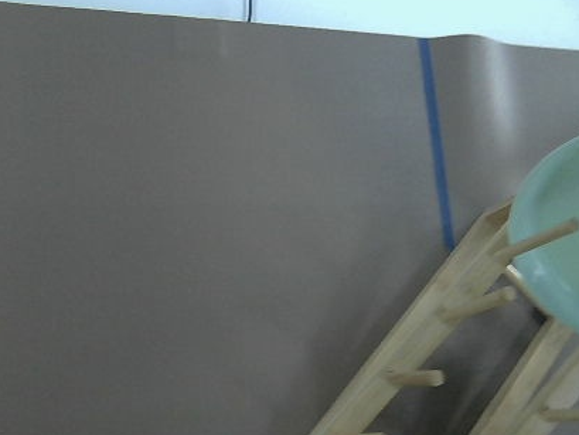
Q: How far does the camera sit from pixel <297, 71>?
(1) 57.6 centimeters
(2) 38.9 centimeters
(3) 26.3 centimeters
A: 1
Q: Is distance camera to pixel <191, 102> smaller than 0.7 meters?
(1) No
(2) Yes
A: 2
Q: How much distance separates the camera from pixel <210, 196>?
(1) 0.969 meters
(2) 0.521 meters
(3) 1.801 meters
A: 2
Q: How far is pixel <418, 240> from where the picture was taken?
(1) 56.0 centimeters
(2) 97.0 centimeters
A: 1
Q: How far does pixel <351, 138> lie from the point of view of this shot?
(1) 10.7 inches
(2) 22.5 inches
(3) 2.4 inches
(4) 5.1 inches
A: 2
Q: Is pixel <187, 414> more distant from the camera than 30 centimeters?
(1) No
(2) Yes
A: 2
